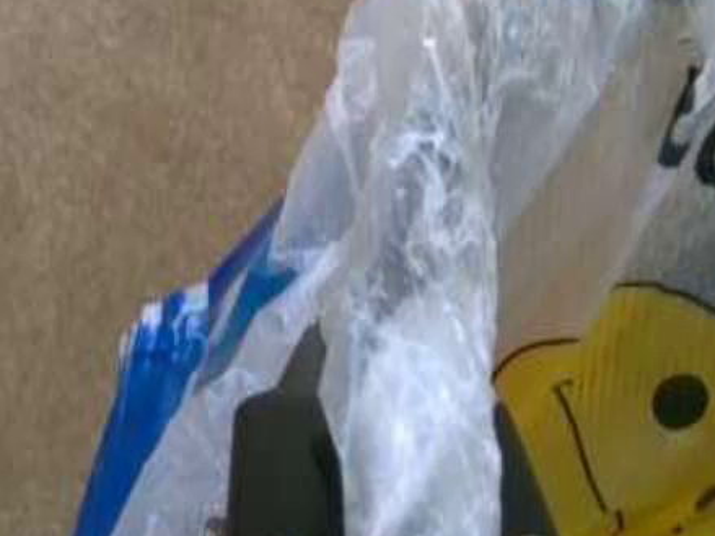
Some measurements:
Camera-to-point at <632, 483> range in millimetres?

The point at <632, 483> sits 245 mm from the camera.

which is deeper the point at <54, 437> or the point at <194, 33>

Given the point at <54, 437> and the point at <194, 33>, the farther one from the lens is the point at <194, 33>.

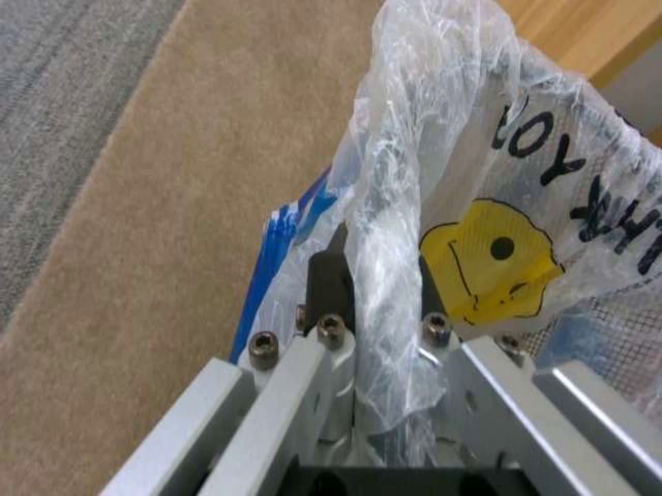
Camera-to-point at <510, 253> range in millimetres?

The point at <510, 253> sits 216 mm from the camera.

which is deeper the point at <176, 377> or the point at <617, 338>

Given the point at <176, 377> and the point at <617, 338>, the farther one from the lens is the point at <176, 377>.

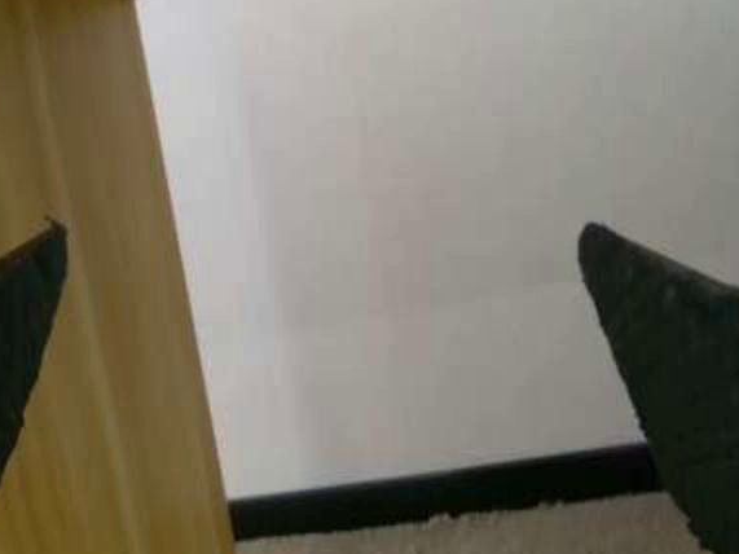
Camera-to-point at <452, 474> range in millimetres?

The point at <452, 474> sits 907 mm from the camera.

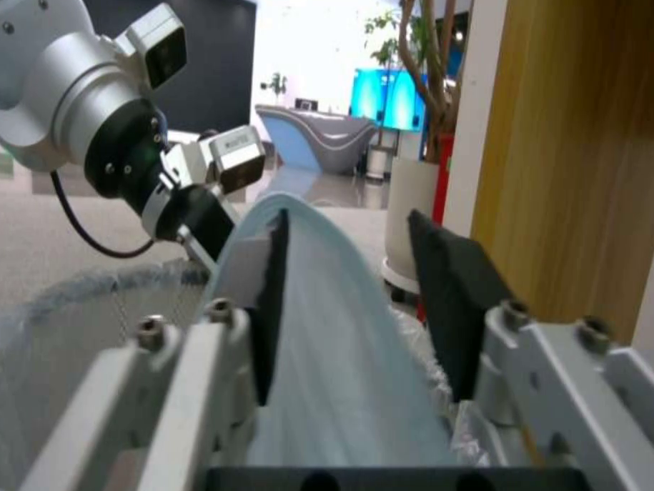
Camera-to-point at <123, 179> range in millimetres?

The point at <123, 179> sits 251 mm from the camera.

